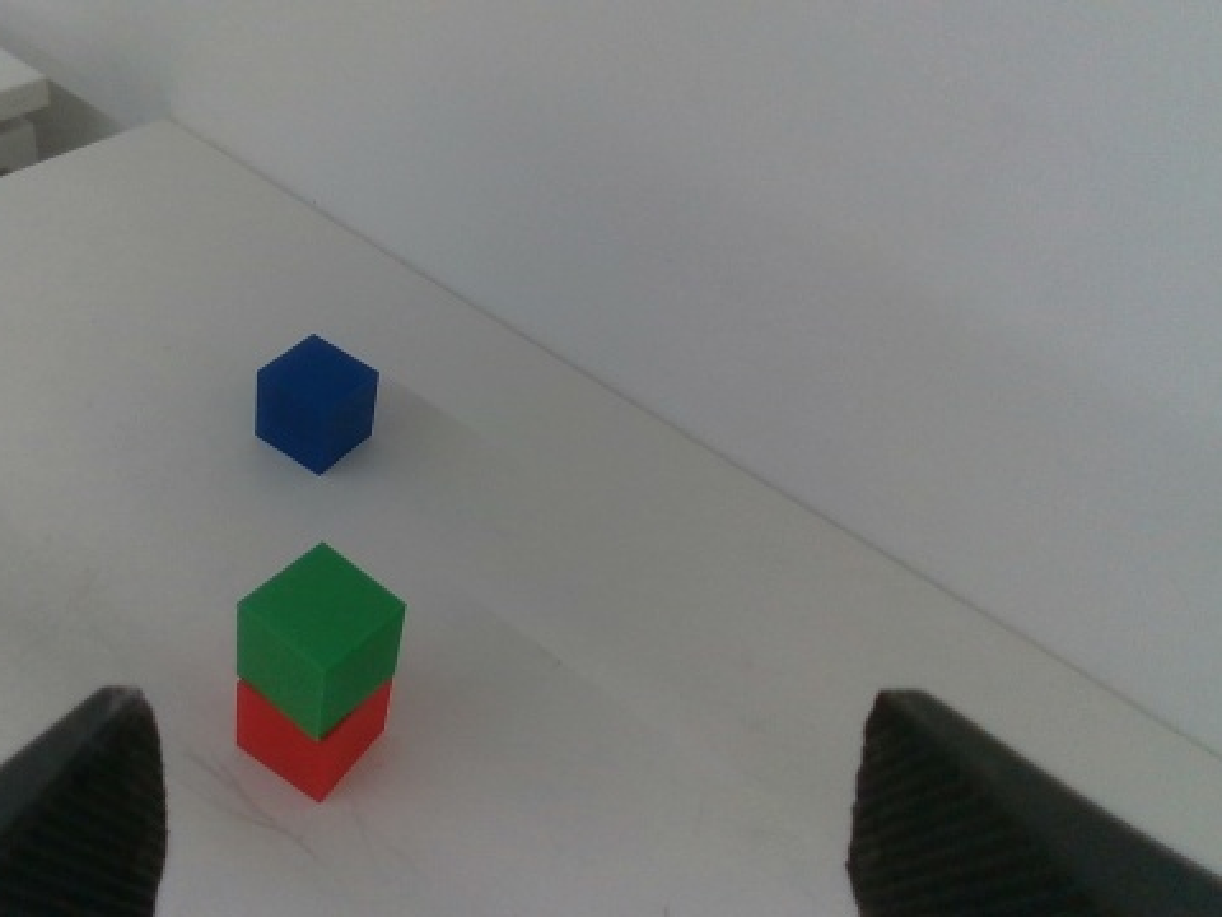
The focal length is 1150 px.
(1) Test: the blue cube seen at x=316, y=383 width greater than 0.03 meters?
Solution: yes
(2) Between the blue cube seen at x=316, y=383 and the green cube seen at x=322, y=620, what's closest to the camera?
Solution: the green cube
